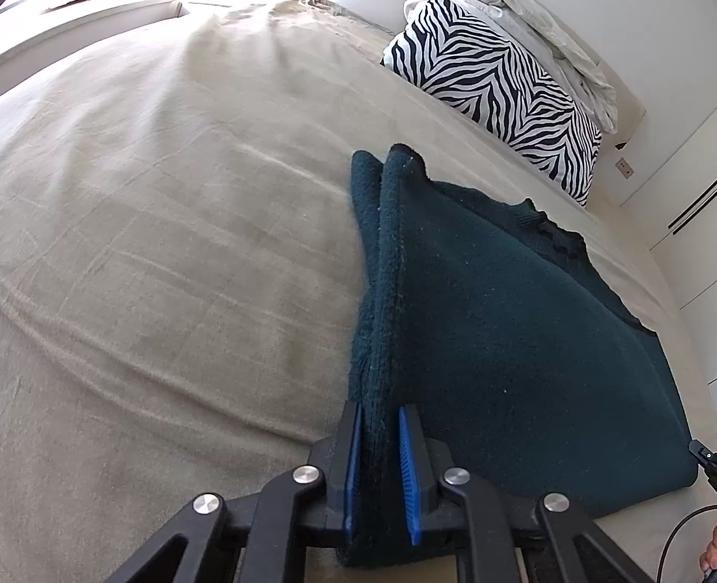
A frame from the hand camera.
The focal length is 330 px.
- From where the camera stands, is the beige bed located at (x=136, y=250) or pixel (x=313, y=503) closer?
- Pixel (x=313, y=503)
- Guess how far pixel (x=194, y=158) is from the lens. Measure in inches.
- Around 6.4 inches
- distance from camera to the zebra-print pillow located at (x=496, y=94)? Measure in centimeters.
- Around 59.1 centimeters
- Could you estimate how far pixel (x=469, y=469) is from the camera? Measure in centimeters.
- Around 12.1 centimeters
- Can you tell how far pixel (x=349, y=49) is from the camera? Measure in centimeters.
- Around 54.7 centimeters
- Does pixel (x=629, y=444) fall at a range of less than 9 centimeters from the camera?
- No
